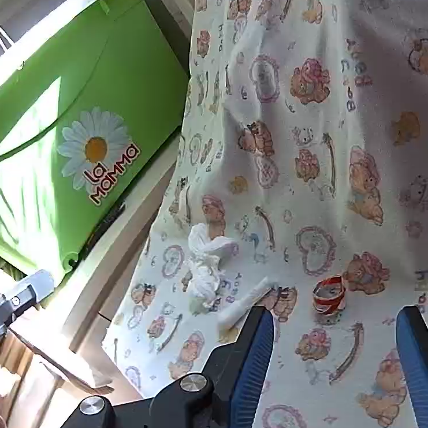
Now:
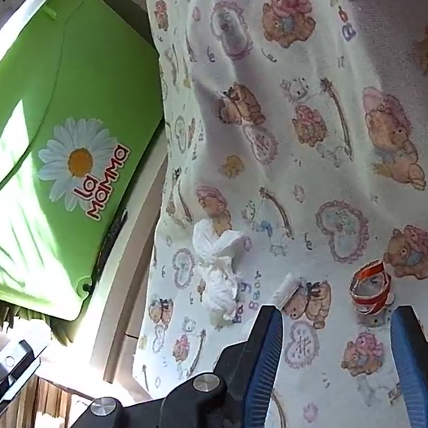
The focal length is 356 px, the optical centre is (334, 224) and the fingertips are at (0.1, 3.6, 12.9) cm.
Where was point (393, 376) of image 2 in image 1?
[335, 363]
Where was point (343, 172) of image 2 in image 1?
[325, 206]
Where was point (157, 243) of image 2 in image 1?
[152, 236]
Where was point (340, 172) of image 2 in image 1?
[322, 205]
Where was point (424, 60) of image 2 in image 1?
[396, 134]
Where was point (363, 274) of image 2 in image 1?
[324, 283]
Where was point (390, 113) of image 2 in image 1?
[367, 167]
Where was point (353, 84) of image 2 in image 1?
[346, 142]
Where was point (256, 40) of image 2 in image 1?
[283, 92]
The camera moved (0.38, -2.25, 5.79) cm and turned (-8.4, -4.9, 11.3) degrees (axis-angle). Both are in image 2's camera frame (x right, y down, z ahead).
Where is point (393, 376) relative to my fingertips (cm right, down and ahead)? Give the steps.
Match in image 1: (335, 363)
Lens distortion: large, but it has little effect on this depth
Corrected for the turn = (335, 363) rotated by (8.4, 4.9, -11.3) degrees = (386, 301)
Parallax in y = 301 - 376 = -75 px
Pixels from centre = 301 - 224 = 77 px
Depth = (focal length * move down - pixels from centre * move ahead) / parallax = (356 * (-2.25) - 77 * 5.79) / (-75) = (-801 - 445.83) / (-75) = -1246.83 / (-75) = 16.6 cm
Right of the camera ~ 2.9 cm
Down from the camera ~ 7.7 cm
From the fingertips = (right, down, depth) - fingertips = (2.9, 7.7, 16.6) - (0.1, 3.6, 12.9) = (2.8, 4.1, 3.7) cm
Between the fingers? no
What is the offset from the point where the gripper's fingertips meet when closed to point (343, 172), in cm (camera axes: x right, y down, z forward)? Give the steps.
Match in image 1: (325, 206)
Lens distortion: small
Corrected for the turn = (325, 206) rotated by (8.4, 4.9, -11.3) degrees = (347, 152)
Parallax in y = 152 - 172 = -20 px
Pixels from centre = 152 - 224 = -72 px
Depth = (focal length * move down - pixels from centre * move ahead) / parallax = (356 * (-2.25) - (-72) * 5.79) / (-20) = (-801 - (-416.88)) / (-20) = -384.12 / (-20) = 19.2 cm
Right of the camera = (x - centre x) * depth / focal length = (343 - 334) * 19.2 / 356 = 0.5 cm
Down from the camera = (y - centre y) * depth / focal length = (172 - 224) * 19.2 / 356 = -2.8 cm
From the fingertips = (right, down, depth) - fingertips = (0.5, -2.8, 19.2) - (0.1, 3.6, 12.9) = (0.4, -6.4, 6.3) cm
Between the fingers? no
